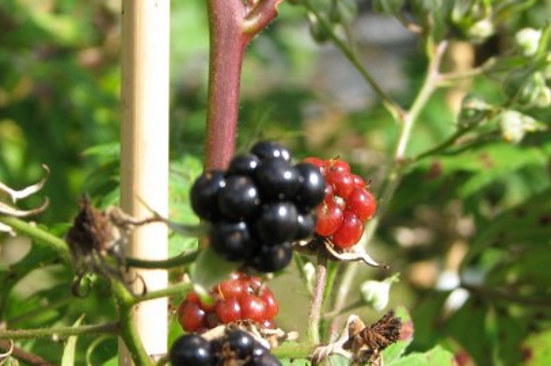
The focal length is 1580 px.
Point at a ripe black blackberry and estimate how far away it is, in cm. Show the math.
Position in the image: (259, 206)
Edge pixels: (209, 237), (319, 168)
Apparent size = √((319 − 209)² + (237 − 168)²) = 130 px
Real size ≈ 2.0 cm
Distance = focal length × real size / apparent size = 1580 × 2.0 / 130 = 24.3 cm
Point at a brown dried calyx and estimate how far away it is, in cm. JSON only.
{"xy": [360, 349], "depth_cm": 28.1}
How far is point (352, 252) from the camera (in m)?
0.29
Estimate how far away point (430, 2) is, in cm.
39.1
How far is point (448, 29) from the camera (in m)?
0.40
